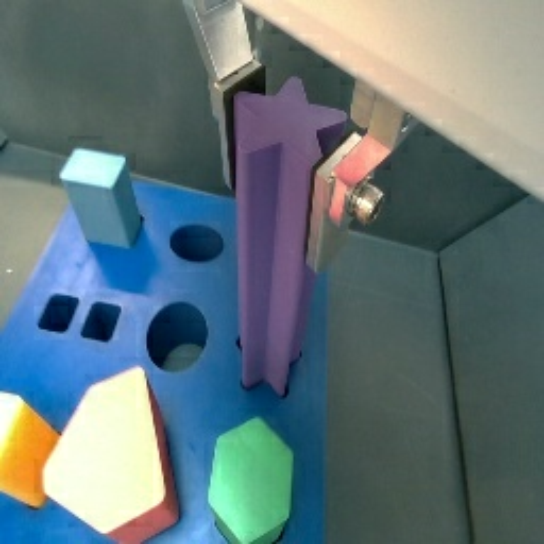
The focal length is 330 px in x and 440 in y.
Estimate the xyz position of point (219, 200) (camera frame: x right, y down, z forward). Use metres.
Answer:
(-0.042, -0.049, 0.303)

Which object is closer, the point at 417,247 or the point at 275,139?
the point at 275,139

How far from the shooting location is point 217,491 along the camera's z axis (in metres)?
0.148

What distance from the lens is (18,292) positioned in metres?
0.304

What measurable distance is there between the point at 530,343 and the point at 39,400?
1.153ft

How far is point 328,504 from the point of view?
0.783ft

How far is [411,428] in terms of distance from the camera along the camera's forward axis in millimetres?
268

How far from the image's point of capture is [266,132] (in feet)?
0.401

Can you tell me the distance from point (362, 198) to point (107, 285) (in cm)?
21.5

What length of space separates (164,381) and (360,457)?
6.06 inches

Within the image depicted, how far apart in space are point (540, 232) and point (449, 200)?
2.97 inches

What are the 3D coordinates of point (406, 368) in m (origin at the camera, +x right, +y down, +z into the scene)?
(0.125, 0.064, 0.292)

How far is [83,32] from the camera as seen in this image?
0.322m

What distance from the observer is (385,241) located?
360 millimetres

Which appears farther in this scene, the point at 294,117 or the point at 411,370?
the point at 411,370

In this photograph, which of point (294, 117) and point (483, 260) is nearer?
point (294, 117)

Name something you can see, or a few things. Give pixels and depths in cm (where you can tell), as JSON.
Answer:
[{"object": "board", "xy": [151, 372]}, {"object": "green hexagonal peg", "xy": [253, 479], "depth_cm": 15.1}]

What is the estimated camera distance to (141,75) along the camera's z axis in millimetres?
332
